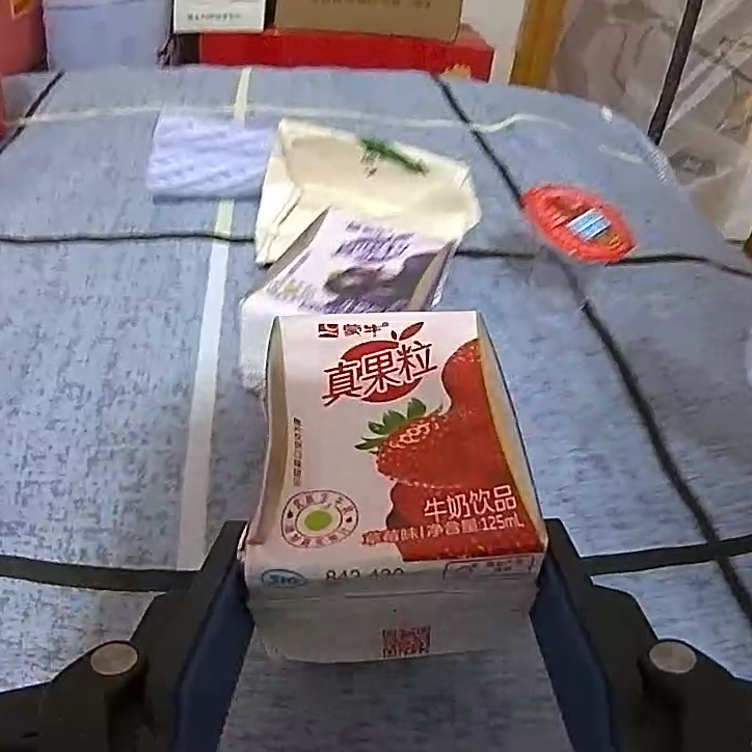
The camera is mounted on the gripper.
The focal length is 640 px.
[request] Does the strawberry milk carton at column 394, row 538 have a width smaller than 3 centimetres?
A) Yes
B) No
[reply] B
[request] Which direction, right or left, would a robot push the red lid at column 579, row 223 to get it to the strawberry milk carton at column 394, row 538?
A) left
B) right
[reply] A
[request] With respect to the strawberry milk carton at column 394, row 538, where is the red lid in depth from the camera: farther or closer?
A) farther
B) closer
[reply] A
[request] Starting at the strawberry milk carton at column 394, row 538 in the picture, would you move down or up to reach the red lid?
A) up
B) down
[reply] A
